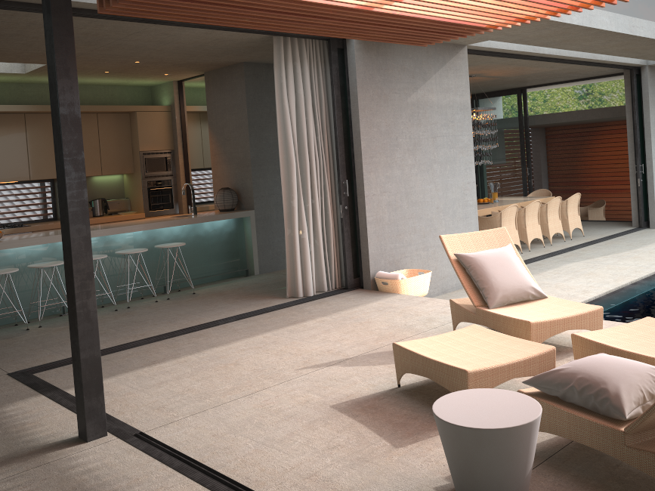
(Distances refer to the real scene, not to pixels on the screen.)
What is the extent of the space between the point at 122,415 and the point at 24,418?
641 mm

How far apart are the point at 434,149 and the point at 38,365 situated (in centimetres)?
519

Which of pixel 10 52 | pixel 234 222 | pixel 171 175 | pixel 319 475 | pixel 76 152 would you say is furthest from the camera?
pixel 171 175

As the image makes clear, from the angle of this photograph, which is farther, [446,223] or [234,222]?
[234,222]

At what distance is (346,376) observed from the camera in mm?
4825

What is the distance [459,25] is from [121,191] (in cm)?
643

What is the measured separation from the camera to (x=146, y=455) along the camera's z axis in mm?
3732

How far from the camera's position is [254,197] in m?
9.26

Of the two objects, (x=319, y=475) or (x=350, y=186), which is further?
(x=350, y=186)

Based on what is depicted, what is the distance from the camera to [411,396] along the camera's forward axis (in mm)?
4345

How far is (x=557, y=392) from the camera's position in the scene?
3.29 metres

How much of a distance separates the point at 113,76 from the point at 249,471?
298 inches

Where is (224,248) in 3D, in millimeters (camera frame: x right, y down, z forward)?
(-1401, 29, 9175)

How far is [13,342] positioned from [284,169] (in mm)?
3206

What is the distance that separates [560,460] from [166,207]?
329 inches

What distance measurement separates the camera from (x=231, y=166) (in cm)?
955

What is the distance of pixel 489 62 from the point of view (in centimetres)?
1082

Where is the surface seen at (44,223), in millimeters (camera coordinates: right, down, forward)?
(-4097, -329, 9730)

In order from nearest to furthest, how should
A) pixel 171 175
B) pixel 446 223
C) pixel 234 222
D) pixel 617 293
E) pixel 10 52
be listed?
pixel 10 52
pixel 617 293
pixel 446 223
pixel 234 222
pixel 171 175

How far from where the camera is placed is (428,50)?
27.3ft

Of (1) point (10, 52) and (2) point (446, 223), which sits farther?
(2) point (446, 223)

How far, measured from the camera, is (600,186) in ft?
61.0

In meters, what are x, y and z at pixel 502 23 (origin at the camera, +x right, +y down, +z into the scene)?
(1.79, -2.27, 6.64)
